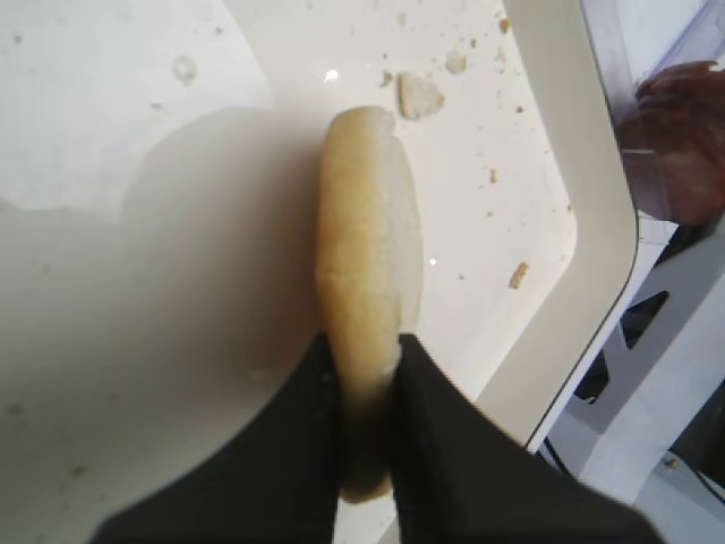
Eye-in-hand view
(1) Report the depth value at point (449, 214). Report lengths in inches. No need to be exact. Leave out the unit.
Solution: 8
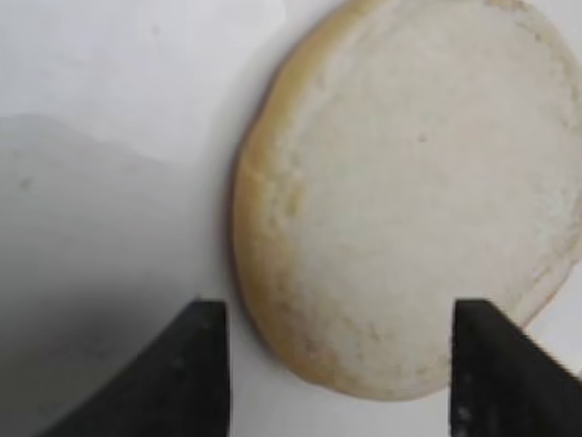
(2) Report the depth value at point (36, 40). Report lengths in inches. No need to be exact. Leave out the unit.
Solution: 5
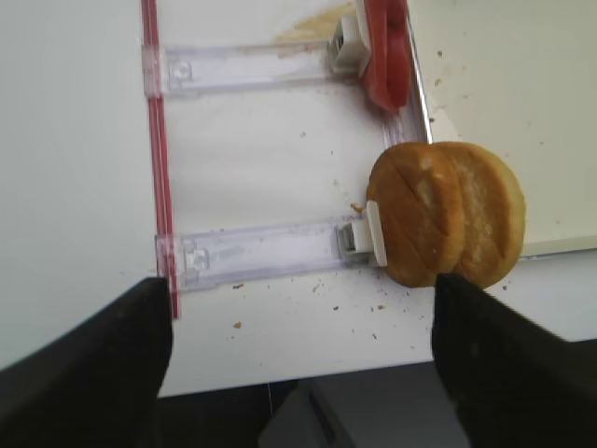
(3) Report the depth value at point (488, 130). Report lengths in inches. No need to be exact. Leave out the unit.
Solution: 13
